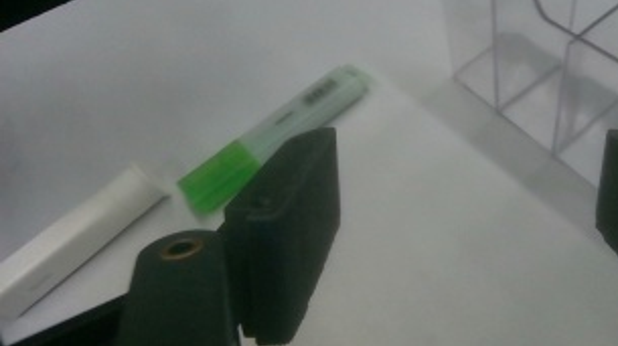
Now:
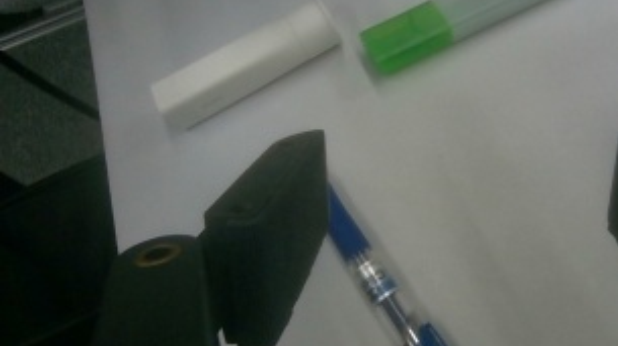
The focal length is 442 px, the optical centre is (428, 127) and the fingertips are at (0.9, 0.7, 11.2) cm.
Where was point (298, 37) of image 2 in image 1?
[118, 201]
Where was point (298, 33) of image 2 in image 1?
[118, 198]
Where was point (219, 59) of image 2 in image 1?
[43, 240]
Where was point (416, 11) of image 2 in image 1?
[224, 151]
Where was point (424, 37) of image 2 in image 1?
[234, 171]
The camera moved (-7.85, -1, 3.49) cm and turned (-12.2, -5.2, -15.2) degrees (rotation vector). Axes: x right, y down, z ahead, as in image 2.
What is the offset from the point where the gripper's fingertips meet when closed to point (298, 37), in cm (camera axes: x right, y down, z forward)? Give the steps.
Same point in image 1: (118, 201)
Lens distortion: small
Corrected for the turn = (118, 201) rotated by (12.2, 5.2, 15.2) degrees = (177, 31)
Parallax in x = 177 - 298 = -121 px
Pixels from centre = 177 - 428 = -251 px
Depth = (focal length * move right - pixels from centre * move ahead) / parallax = (442 * (-7.85) - (-251) * 3.49) / (-121) = (-3469.7 - (-875.99)) / (-121) = -2593.71 / (-121) = 21.4 cm
Right of the camera = (x - centre x) * depth / focal length = (298 - 428) * 21.4 / 442 = -6.3 cm
Down from the camera = (y - centre y) * depth / focal length = (37 - 127) * 21.4 / 442 = -4.4 cm
From the fingertips = (right, down, depth) - fingertips = (-6.3, -4.4, 21.4) - (0.9, 0.7, 11.2) = (-7.2, -5.1, 10.2) cm
Between the fingers? no
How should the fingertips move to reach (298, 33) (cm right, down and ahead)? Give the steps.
Same point in image 1: (118, 198)
Lens distortion: small
Corrected for the turn = (118, 198) rotated by (12.2, 5.2, 15.2) degrees = (177, 29)
Parallax in x = 177 - 298 = -121 px
Pixels from centre = 177 - 428 = -251 px
Depth = (focal length * move right - pixels from centre * move ahead) / parallax = (442 * (-7.85) - (-251) * 3.49) / (-121) = (-3469.7 - (-875.99)) / (-121) = -2593.71 / (-121) = 21.4 cm
Right of the camera = (x - centre x) * depth / focal length = (298 - 428) * 21.4 / 442 = -6.3 cm
Down from the camera = (y - centre y) * depth / focal length = (33 - 127) * 21.4 / 442 = -4.6 cm
From the fingertips = (right, down, depth) - fingertips = (-6.3, -4.6, 21.4) - (0.9, 0.7, 11.2) = (-7.2, -5.3, 10.2) cm
Between the fingers? no
